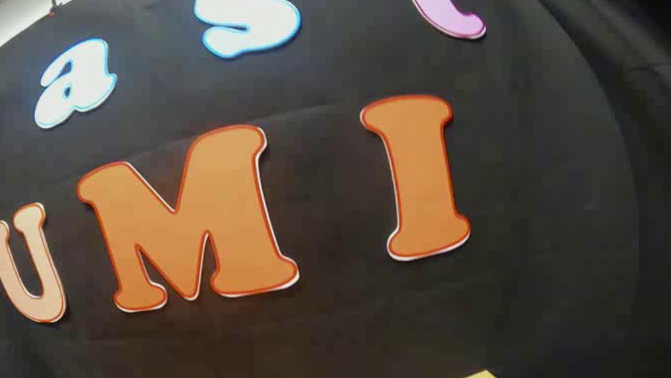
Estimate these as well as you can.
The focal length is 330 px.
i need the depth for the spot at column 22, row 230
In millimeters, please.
about 402 mm
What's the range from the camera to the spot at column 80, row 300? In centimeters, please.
about 42.7 cm
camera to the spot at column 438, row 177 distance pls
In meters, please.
about 0.520 m
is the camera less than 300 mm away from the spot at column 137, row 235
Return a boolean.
false
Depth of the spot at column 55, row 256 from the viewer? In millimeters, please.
about 420 mm
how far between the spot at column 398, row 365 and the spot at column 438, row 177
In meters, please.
about 0.403 m
